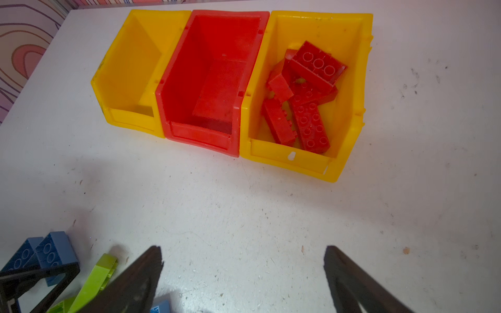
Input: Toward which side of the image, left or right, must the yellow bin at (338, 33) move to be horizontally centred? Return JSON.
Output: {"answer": "left"}
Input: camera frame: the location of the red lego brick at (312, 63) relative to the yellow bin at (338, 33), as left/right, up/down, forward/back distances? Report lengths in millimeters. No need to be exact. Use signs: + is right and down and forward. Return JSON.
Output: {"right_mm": -29, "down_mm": 31, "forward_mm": 9}
